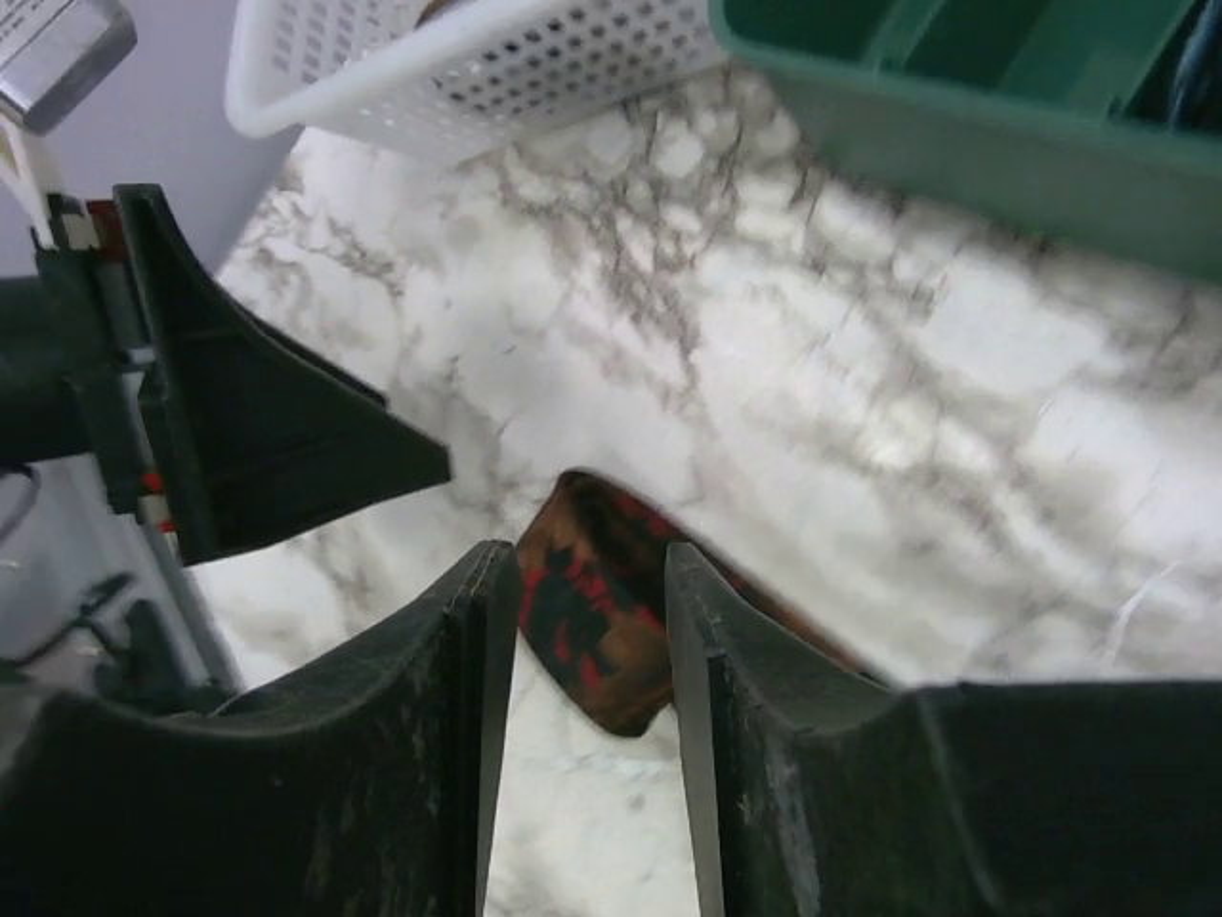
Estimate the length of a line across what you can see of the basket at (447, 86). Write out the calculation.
True span ≈ 20.0 cm
Edge pixels: (228, 83), (665, 83)
Span in pixels = 665 - 228 = 437 px
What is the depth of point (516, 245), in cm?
37.1
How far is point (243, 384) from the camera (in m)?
0.21
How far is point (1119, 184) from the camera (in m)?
0.18
